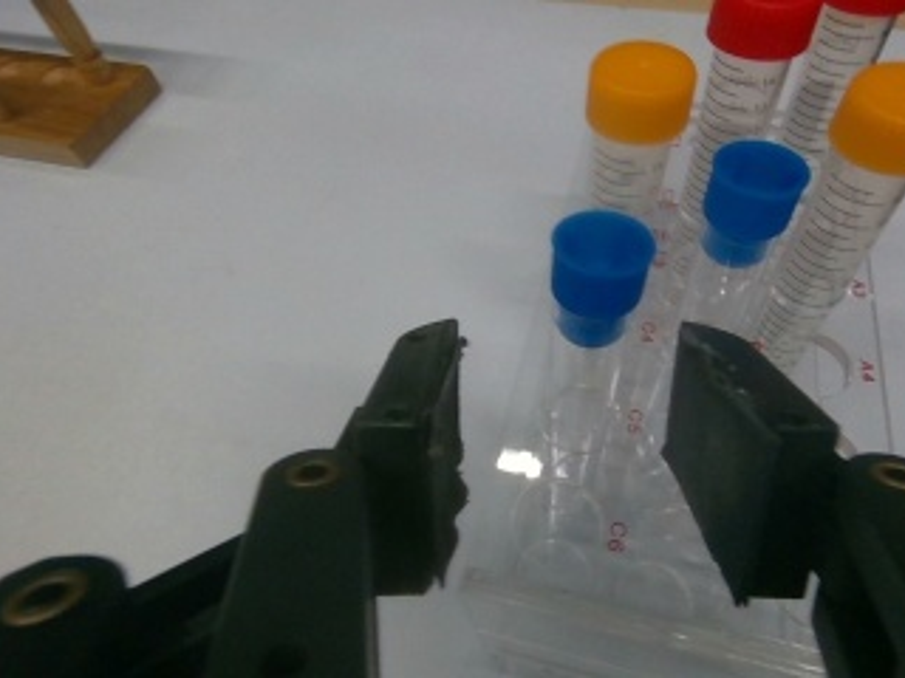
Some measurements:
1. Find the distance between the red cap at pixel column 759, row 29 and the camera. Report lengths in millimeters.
120
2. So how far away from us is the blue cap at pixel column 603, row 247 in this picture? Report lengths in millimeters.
100
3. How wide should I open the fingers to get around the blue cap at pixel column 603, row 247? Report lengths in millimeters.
14
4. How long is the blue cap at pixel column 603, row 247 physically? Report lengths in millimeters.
23
